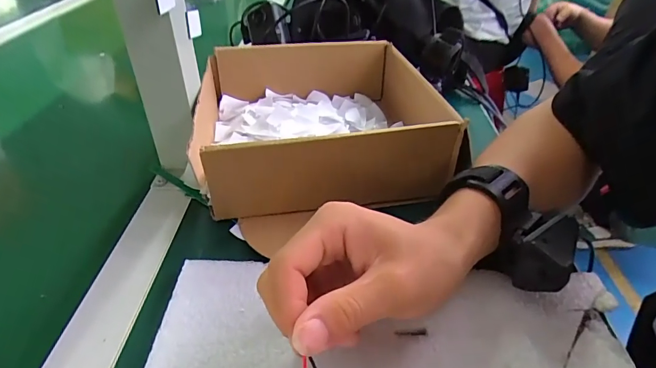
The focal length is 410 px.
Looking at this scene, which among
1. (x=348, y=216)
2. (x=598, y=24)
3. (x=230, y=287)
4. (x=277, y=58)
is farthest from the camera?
(x=598, y=24)

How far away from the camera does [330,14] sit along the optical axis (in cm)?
54.1

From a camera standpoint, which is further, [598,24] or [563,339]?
[598,24]

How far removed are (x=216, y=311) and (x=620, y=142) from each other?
10.94 inches

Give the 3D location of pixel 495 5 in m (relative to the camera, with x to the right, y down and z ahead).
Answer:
(0.505, -0.540, 1.247)

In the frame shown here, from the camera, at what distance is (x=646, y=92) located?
0.253 metres

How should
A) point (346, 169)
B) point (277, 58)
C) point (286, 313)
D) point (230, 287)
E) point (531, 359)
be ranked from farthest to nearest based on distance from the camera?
point (277, 58)
point (346, 169)
point (230, 287)
point (531, 359)
point (286, 313)

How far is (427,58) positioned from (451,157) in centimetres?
19.8

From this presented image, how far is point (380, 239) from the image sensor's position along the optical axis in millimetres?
206

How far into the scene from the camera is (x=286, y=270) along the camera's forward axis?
194 millimetres

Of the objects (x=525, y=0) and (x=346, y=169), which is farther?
(x=525, y=0)

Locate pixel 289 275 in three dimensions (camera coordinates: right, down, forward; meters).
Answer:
(-0.018, 0.042, 0.192)

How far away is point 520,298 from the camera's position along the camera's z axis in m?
0.270

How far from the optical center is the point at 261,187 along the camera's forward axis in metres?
0.310

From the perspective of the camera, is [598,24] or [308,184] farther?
[598,24]

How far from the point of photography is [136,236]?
1.042ft

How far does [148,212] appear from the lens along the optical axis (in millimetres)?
340

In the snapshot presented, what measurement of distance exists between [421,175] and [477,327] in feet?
0.425

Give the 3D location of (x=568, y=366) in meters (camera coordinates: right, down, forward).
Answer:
(0.133, 0.101, 0.229)

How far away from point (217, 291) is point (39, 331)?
2.050ft

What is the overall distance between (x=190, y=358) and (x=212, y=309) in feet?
0.104

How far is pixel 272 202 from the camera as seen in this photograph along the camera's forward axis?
1.062 ft

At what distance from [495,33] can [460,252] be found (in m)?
1.250
